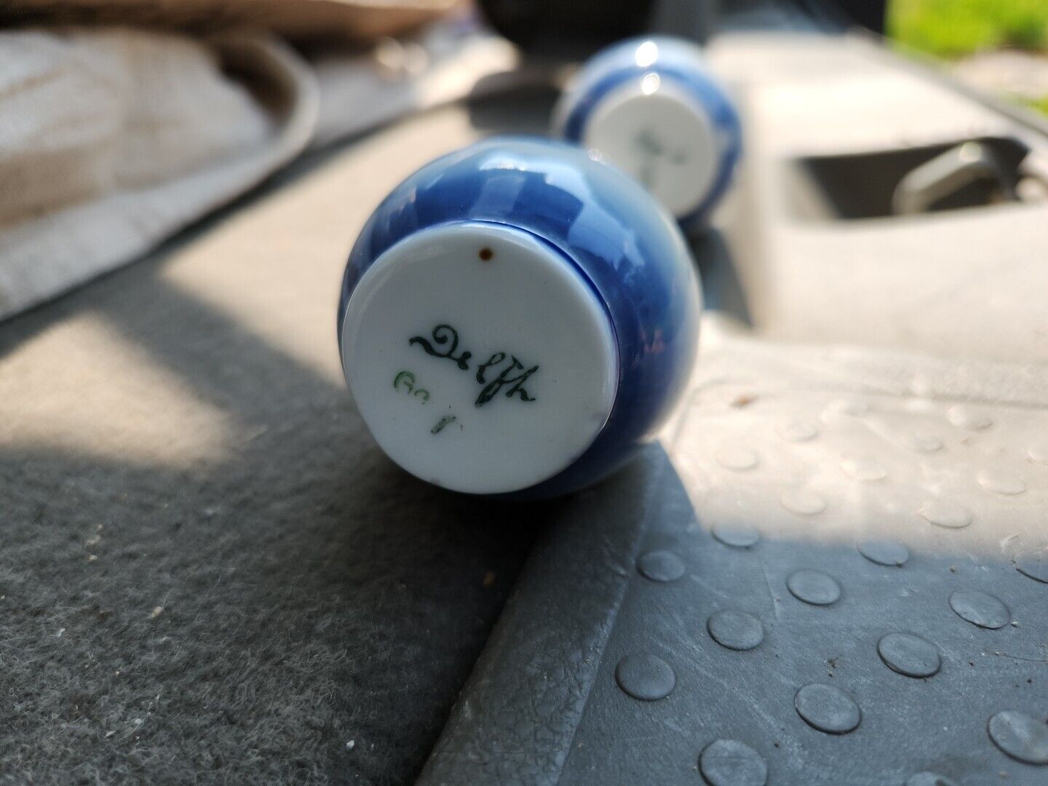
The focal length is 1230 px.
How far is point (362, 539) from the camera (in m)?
0.170
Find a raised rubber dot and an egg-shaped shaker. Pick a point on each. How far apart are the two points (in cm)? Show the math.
Raised rubber dot: at (909, 655), depth ≈ 14.4 cm
Egg-shaped shaker: at (518, 319), depth ≈ 14.6 cm
Offset across the image ≈ 6.0 cm
Depth offset = 14.6 − 14.4 = 0.2 cm
Straight-line distance = √(offset across the image² + depth offset²) = √(6.0² + 0.2²) = 6.0 cm
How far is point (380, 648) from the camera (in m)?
0.153
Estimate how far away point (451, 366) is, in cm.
14.9
